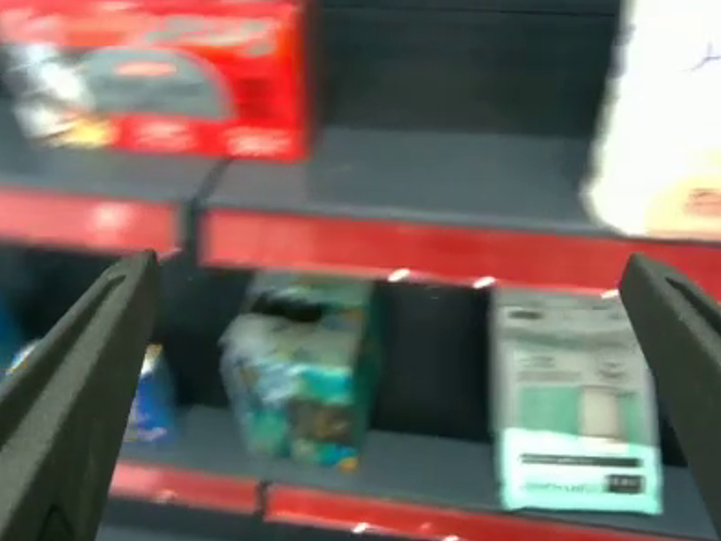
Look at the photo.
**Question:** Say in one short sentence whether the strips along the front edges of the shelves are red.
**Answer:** Yes, the strips along the shelf edges are red.

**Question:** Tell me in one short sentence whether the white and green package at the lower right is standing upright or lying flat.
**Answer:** It is standing upright.

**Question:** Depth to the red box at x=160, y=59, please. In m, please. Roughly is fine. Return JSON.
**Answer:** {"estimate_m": 0.44}

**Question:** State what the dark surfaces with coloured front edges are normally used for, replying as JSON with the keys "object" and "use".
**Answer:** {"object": "shelves", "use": "holding and displaying items"}

